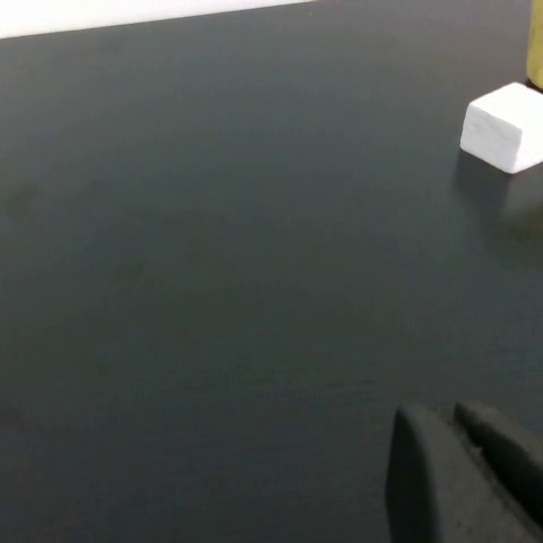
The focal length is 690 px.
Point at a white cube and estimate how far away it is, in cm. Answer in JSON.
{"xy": [503, 121], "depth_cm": 34.5}
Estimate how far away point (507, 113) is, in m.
0.346
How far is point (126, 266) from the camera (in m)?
0.322
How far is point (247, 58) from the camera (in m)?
0.493
